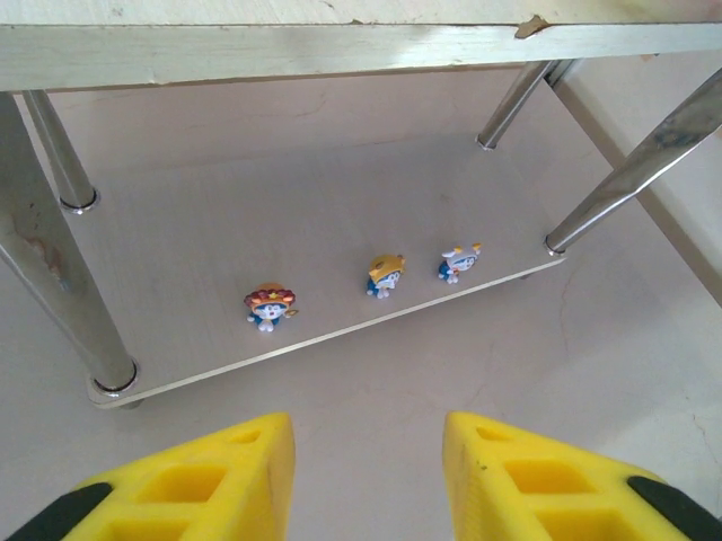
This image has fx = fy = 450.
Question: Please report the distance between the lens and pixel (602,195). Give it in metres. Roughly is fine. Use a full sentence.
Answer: Pixel (602,195) appears at a camera distance of 0.44 metres.

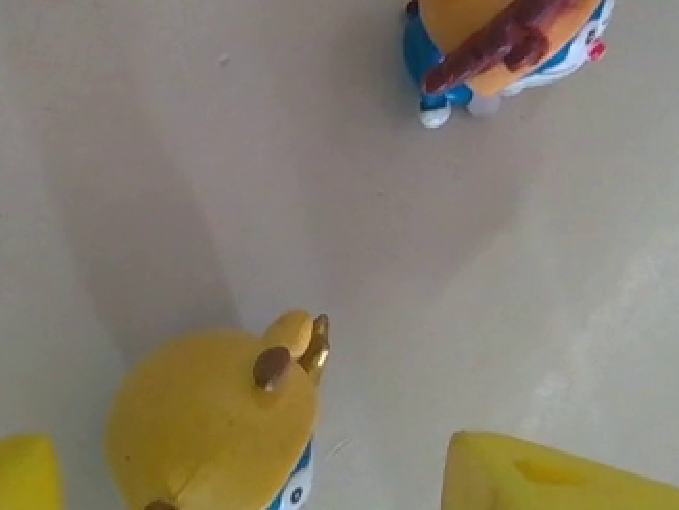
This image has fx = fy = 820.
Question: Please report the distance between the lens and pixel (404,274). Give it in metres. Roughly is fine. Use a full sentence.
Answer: Pixel (404,274) appears at a camera distance of 0.15 metres.

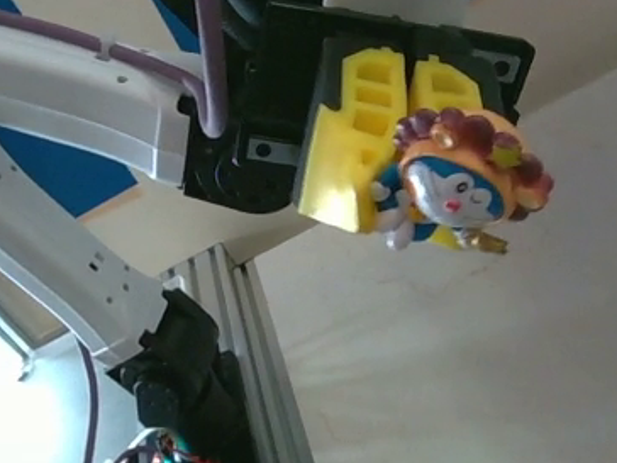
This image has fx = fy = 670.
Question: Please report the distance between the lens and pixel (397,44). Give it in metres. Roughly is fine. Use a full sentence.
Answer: Pixel (397,44) appears at a camera distance of 0.24 metres.

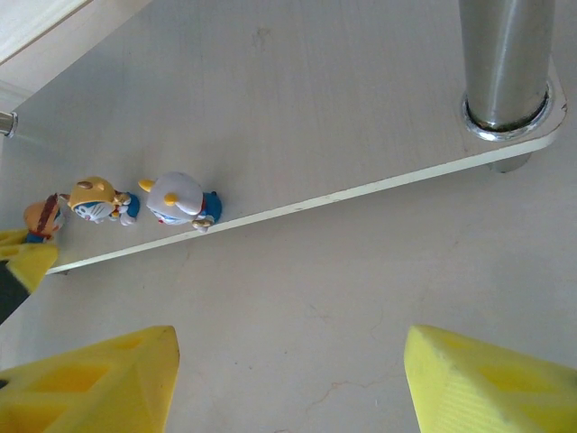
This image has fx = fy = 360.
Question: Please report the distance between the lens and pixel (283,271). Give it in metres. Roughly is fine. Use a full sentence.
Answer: Pixel (283,271) appears at a camera distance of 0.26 metres.

